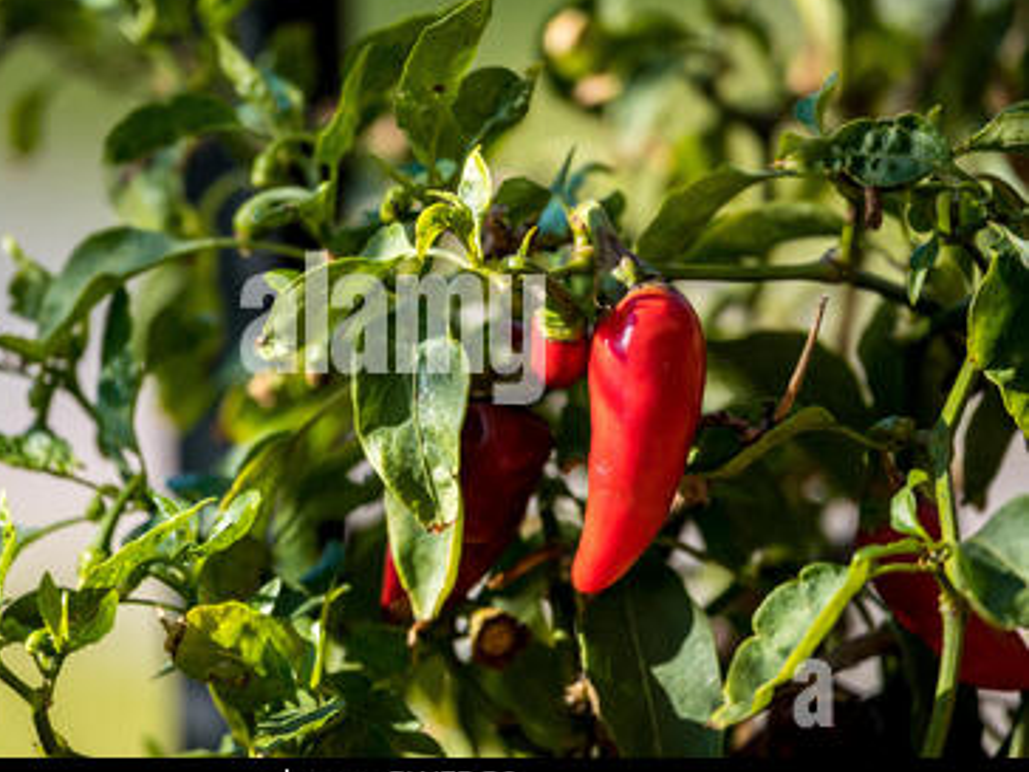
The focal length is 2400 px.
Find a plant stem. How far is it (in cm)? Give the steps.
Location: (951, 541)
Opposite edges: (939, 756), (968, 357)
Apparent span = √((968 - 939)² + (756 - 357)²) = 400 px
Physical span ≈ 8.0 cm
Distance = focal length × physical span / apparent span = 2400 × 8.0 / 400 = 48.0 cm
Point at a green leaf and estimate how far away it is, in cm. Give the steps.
Location: (651, 665)
Opposite edges: (628, 575), (677, 756)
Apparent span = √((677 - 628)² + (756 - 575)²) = 188 px
Physical span ≈ 4.0 cm
Distance = focal length × physical span / apparent span = 2400 × 4.0 / 188 = 51.1 cm
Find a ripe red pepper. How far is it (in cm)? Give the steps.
Location: (637, 428)
Opposite edges: (603, 589), (665, 287)
Apparent span = √((665 - 603)² + (589 - 287)²) = 308 px
Physical span ≈ 6.3 cm
Distance = focal length × physical span / apparent span = 2400 × 6.3 / 308 = 49.1 cm
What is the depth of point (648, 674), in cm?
51.8
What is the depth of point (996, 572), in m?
0.461
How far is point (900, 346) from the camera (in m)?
0.563
